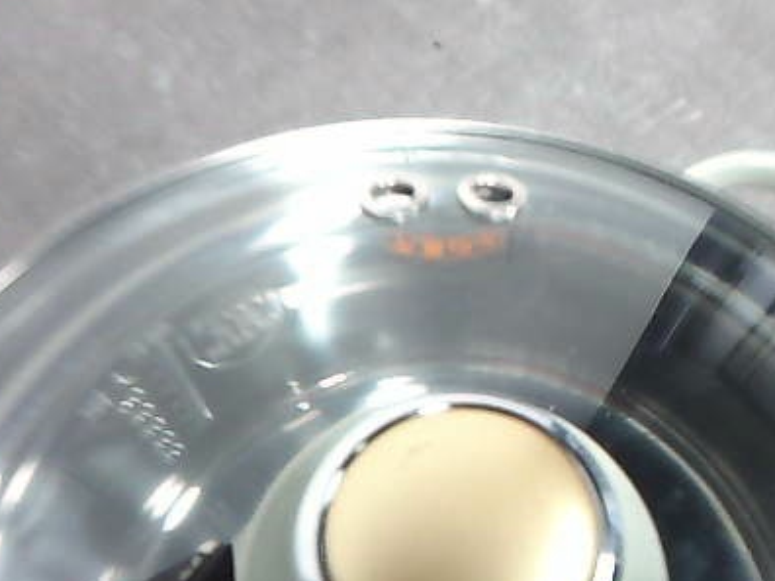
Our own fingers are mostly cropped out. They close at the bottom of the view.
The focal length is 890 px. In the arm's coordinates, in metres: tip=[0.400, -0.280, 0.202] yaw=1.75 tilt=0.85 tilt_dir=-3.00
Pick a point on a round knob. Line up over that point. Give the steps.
Round knob: at (464, 548)
Going straight down, the gripper lands at: (516, 569)
Gap right in the image ≈ -0.007 m
Gap up in the image ≈ -0.001 m
Image right, in the arm's axes = (cos(yaw), sin(yaw)) = (cos(1.75), sin(1.75)) = (-0.178, 0.984)
Image up, in the arm's axes = (-sin(yaw), cos(yaw)) = (-0.984, -0.178)
Move = gap right * image right + gap up * image up = -0.007 * (-0.178, 0.984) + (-0.001) * (-0.984, -0.178) = (0.002, -0.007) m
Goal = tip + move = (0.400, -0.280) + (0.002, -0.007) = (0.402, -0.287) m
Distance to move = sqrt(0.002^2 + (-0.007)^2) = 0.007 m
Lined up before the move (within 0.02 m)? 0.007 < 0.02, so yes
